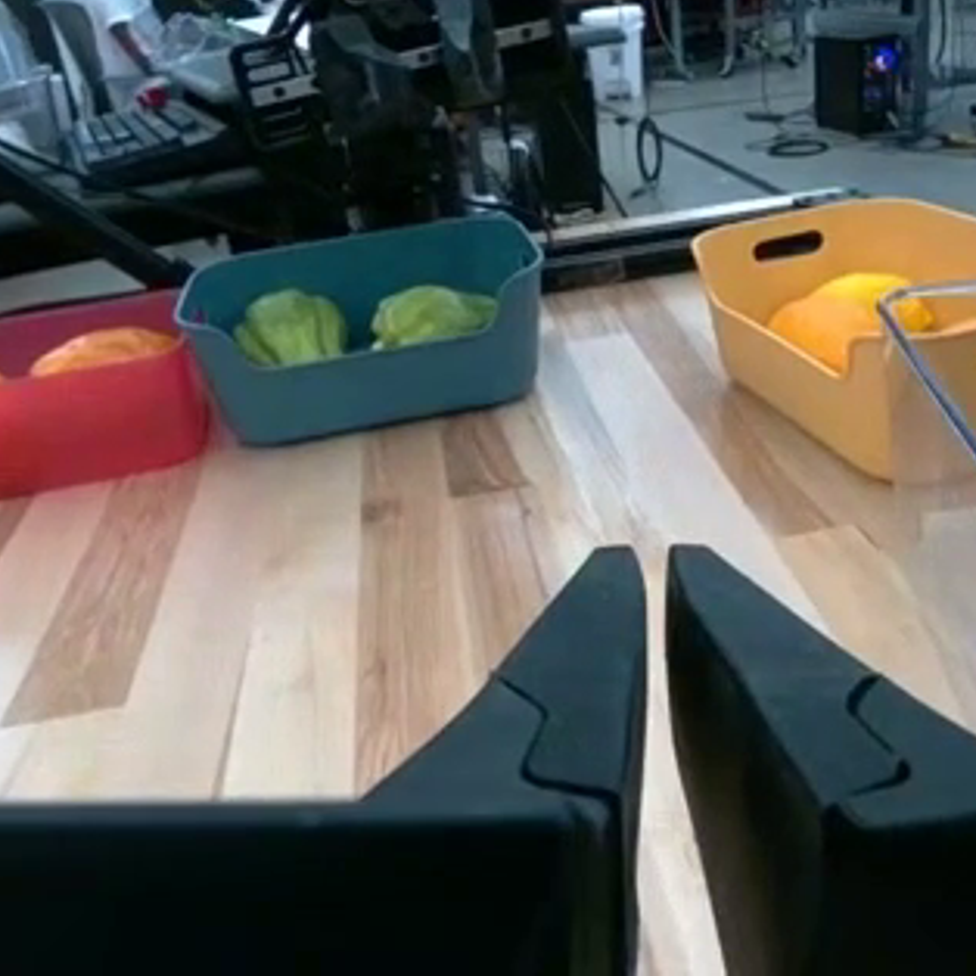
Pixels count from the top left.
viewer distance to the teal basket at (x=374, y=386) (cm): 55.6
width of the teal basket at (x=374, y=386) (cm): 18.2
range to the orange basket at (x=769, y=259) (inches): 23.2
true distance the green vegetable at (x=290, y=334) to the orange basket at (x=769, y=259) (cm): 28.1
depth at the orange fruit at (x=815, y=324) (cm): 50.7
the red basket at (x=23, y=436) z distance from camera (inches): 20.9
